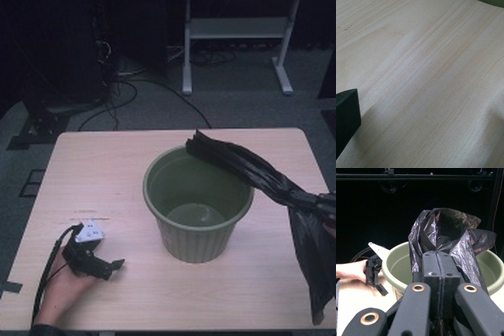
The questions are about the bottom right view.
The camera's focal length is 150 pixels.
(1) Work out how far the spot at (500, 227) is from the camera's viewpoint.
[A] 5 feet
[B] 13 feet
[C] 8 feet
[D] 21 feet
Solution: [A] 5 feet
(2) Work out how far the bin near (485, 269) is from the camera's viewpoint. (Unit: feet) Roughly is fine.
Solution: 1 foot
(3) Work out how far the spot at (500, 188) is from the camera's viewpoint.
[A] 31 feet
[B] 5 feet
[C] 9 feet
[D] 16 feet
Solution: [B] 5 feet
(4) Work out how far the spot at (439, 196) is from the camera's viewpoint.
[A] 4 feet
[B] 7 feet
Solution: [A] 4 feet
